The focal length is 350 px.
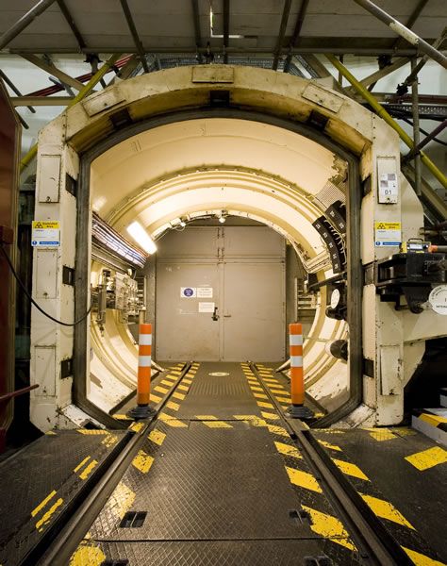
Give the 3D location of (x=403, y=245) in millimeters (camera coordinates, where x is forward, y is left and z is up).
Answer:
(3213, -1642, 340)

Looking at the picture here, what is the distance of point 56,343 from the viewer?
3.30m

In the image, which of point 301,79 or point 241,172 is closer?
point 301,79

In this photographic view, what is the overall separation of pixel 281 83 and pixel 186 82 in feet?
3.06

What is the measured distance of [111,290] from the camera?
19.3ft

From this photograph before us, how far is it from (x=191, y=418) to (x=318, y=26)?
453 cm

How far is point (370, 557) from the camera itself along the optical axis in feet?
5.76

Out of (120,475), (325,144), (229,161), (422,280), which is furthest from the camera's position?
(229,161)

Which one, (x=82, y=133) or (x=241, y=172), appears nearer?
(x=82, y=133)

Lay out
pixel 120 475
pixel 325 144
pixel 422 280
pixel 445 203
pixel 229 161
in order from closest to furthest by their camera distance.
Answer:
pixel 120 475, pixel 422 280, pixel 325 144, pixel 445 203, pixel 229 161

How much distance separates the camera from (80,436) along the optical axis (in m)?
3.13

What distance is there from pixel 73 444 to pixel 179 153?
3785 millimetres

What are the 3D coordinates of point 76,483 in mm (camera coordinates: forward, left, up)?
(2346, 978, -1337)

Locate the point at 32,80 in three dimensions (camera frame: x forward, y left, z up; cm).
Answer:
(582, 316, 335)

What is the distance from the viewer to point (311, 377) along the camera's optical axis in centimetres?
547

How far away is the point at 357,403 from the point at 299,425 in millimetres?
638

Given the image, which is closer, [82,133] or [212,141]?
[82,133]

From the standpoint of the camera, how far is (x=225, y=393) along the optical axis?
511 centimetres

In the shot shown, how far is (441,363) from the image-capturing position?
11.9 ft

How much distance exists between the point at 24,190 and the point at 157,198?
285 cm

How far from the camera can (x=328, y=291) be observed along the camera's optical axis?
618 cm

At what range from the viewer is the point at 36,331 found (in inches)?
130

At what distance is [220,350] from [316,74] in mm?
6237
